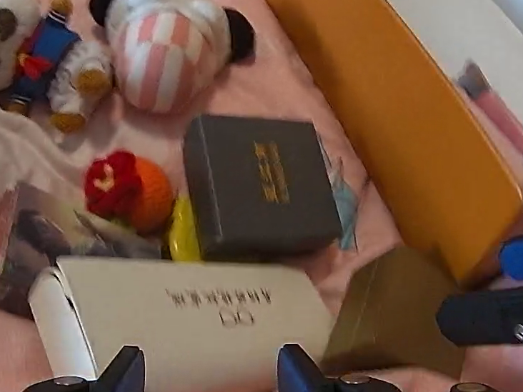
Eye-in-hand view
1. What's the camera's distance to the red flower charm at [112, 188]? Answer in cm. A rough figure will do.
Depth: 27 cm.
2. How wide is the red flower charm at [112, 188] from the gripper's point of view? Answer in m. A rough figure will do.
Around 0.03 m, I'd say.
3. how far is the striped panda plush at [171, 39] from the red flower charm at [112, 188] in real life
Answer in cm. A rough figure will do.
I'd say 9 cm.
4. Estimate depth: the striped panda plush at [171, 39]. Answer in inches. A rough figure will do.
Roughly 11 in.
